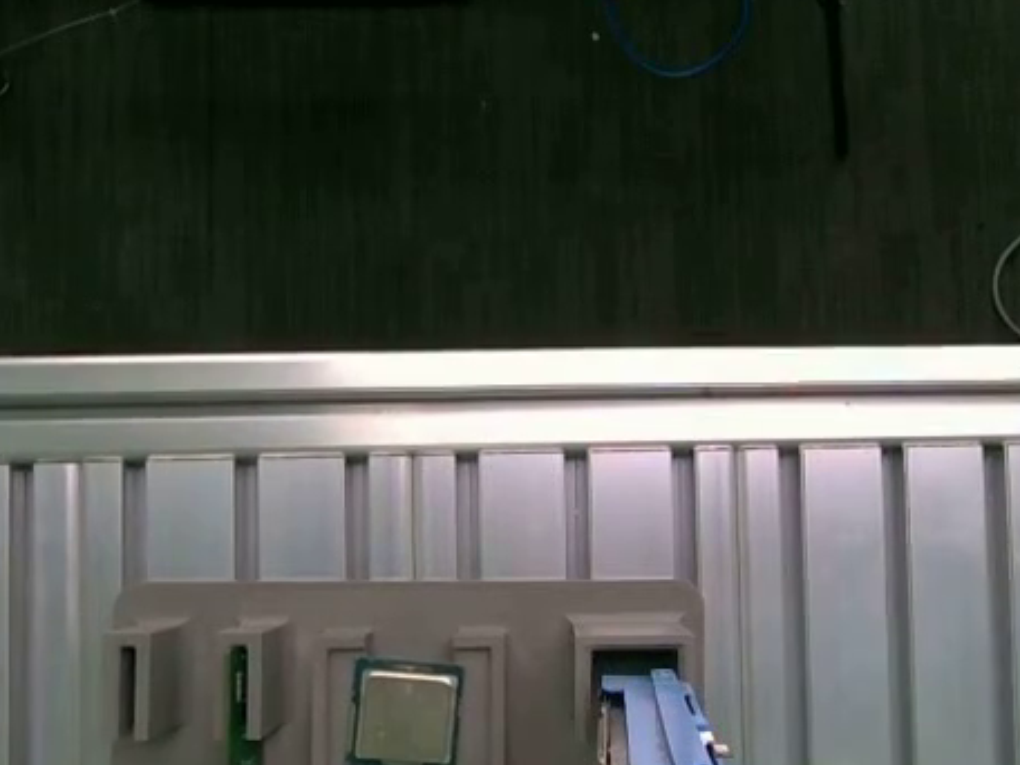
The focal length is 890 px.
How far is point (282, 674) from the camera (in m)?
0.304
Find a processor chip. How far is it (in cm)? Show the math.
Pixel: (403, 701)
Endpoints: (352, 713), (457, 720)
Size in pixels = sqrt((457 - 352)**2 + (720 - 713)**2) = 105 px
Real size ~ 3.5 cm
Distance = focal length * real size / size in pixels = 890 * 3.5 / 105 = 29.7 cm
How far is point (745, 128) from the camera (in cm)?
118.3
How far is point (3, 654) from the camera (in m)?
0.308
